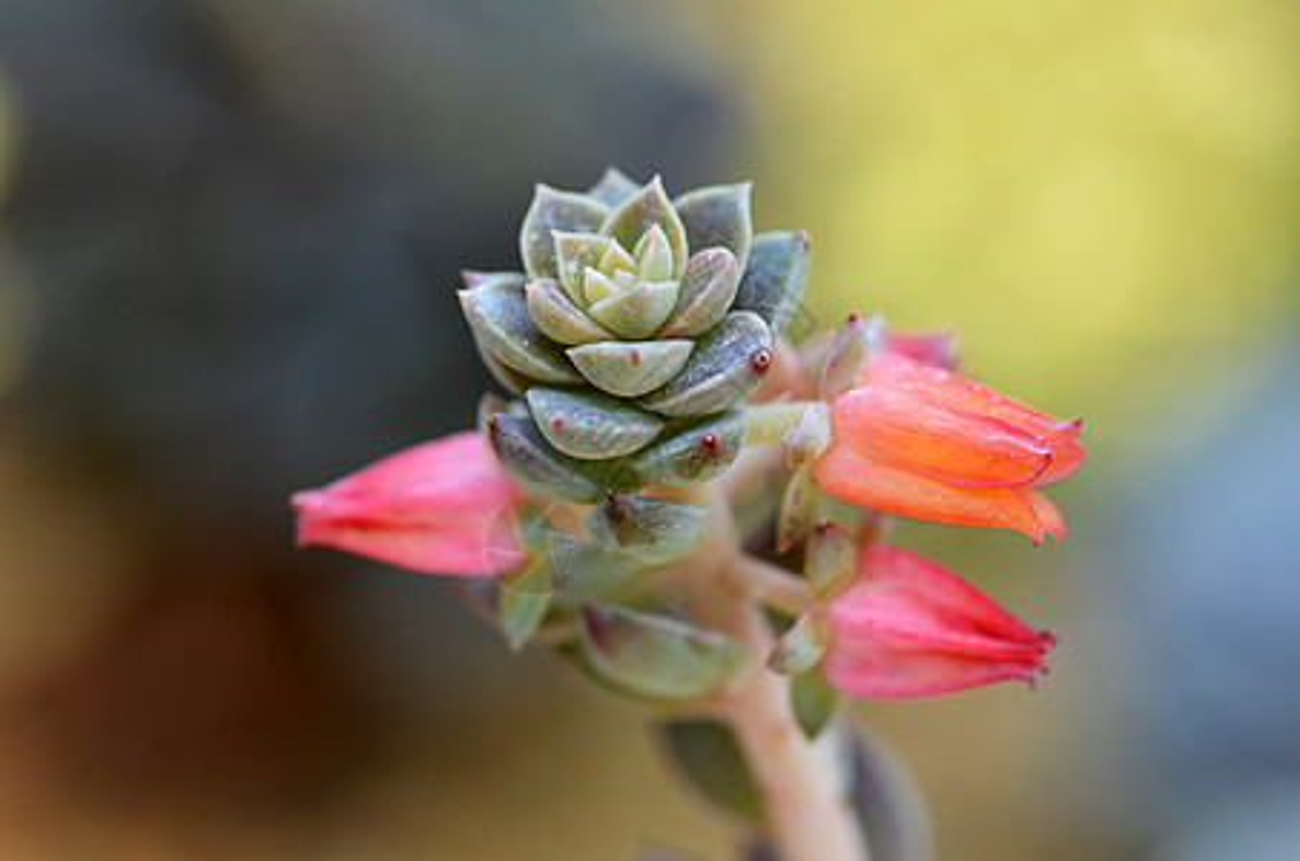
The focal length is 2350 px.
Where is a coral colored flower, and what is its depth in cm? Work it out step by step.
Pixel: (945, 449)
Endpoints: (833, 423), (1071, 472)
Size in the image = √((1071 − 833)² + (472 − 423)²) = 243 px
Physical size ≈ 1.2 cm
Distance = focal length × physical size ÷ size in the image = 2350 × 1.2 ÷ 243 = 11.6 cm
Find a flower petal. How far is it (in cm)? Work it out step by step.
Pixel: (922, 495)
Endpoints: (813, 469), (1040, 526)
Size in the image = √((1040 − 813)² + (526 − 469)²) = 234 px
Physical size ≈ 1.1 cm
Distance = focal length × physical size ÷ size in the image = 2350 × 1.1 ÷ 234 = 11.0 cm
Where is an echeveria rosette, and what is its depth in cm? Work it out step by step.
Pixel: (632, 334)
Endpoints: (515, 474), (747, 185)
Size in the image = √((747 − 515)² + (474 − 185)²) = 371 px
Physical size ≈ 1.8 cm
Distance = focal length × physical size ÷ size in the image = 2350 × 1.8 ÷ 371 = 11.4 cm
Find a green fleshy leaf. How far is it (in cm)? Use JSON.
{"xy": [658, 652], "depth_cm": 12.2}
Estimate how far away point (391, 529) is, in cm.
12.3
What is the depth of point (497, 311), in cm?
11.3
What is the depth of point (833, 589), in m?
0.121
